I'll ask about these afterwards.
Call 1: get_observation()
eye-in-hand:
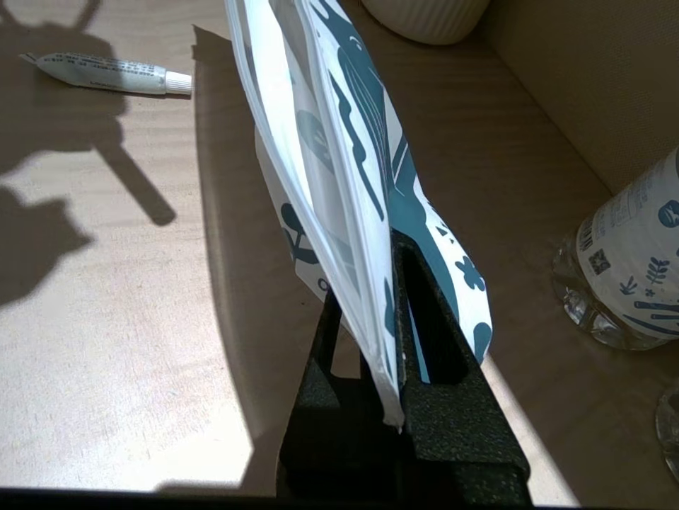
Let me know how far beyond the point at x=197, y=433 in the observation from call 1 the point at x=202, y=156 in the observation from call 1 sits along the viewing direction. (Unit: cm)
The depth offset of the point at x=202, y=156 in the observation from call 1 relative to the point at x=197, y=433 in the observation from call 1 is 5.9 centimetres.
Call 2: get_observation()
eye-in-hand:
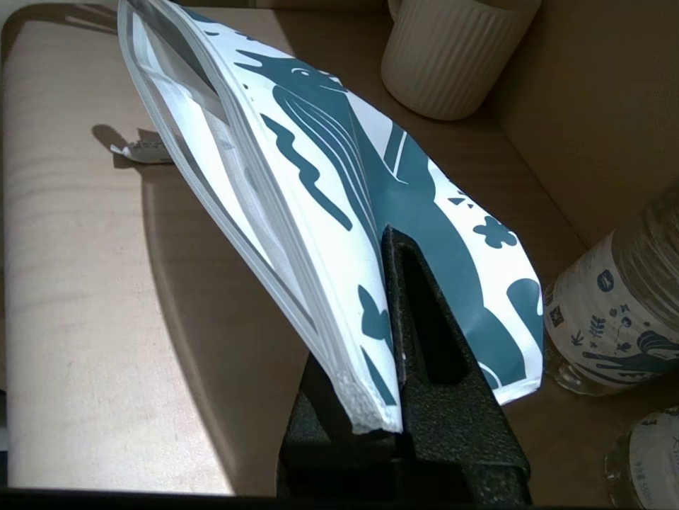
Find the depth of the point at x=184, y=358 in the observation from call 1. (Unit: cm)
The point at x=184, y=358 in the observation from call 1 sits 16.6 centimetres from the camera.
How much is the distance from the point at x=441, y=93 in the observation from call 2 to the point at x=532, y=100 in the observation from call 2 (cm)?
A straight line from the point at x=441, y=93 in the observation from call 2 to the point at x=532, y=100 in the observation from call 2 would be 7.1 centimetres long.
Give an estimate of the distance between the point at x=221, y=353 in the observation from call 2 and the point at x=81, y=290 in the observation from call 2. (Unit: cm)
In the real scene, the point at x=221, y=353 in the observation from call 2 and the point at x=81, y=290 in the observation from call 2 are separated by 7.6 centimetres, point to point.
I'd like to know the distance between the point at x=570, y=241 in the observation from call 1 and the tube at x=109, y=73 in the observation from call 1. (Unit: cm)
Taking depth into account, the point at x=570, y=241 in the observation from call 1 and the tube at x=109, y=73 in the observation from call 1 are 23.5 centimetres apart.
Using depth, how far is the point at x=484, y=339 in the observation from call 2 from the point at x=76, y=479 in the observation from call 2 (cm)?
The Euclidean distance from the point at x=484, y=339 in the observation from call 2 to the point at x=76, y=479 in the observation from call 2 measures 17.1 centimetres.
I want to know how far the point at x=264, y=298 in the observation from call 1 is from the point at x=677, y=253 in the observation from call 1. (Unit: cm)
distance from the point at x=264, y=298 in the observation from call 1 to the point at x=677, y=253 in the observation from call 1 is roughly 15.9 centimetres
